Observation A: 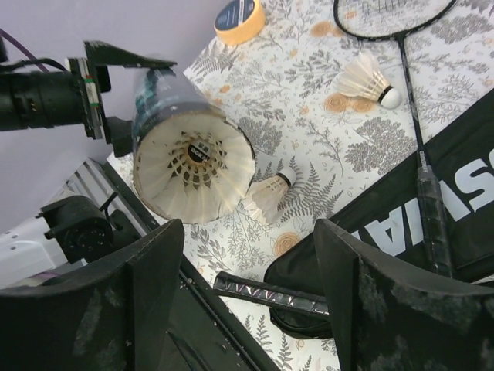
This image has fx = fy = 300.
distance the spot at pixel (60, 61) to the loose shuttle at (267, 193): 0.491m
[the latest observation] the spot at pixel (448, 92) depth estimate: 0.401m
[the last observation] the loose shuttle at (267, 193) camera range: 0.403m
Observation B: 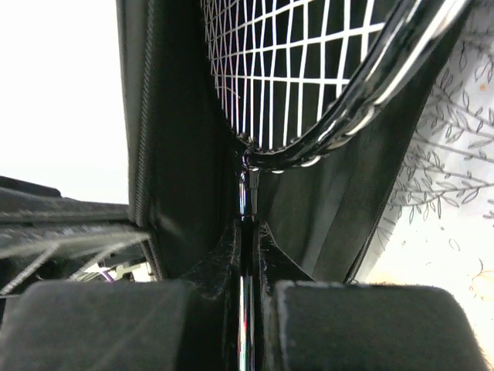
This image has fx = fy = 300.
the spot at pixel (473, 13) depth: 0.111m
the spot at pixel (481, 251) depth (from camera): 0.125m
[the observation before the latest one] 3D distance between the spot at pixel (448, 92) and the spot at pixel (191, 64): 0.515m
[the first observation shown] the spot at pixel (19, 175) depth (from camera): 0.629m
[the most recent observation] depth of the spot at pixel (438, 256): 0.143m
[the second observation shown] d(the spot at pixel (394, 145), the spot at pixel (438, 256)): 0.057m
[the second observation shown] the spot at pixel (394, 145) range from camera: 0.149m
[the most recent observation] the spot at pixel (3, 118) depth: 0.495m
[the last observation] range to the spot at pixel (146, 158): 0.113m
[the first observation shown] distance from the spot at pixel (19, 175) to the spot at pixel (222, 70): 0.480m
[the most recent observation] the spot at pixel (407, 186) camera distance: 0.150m
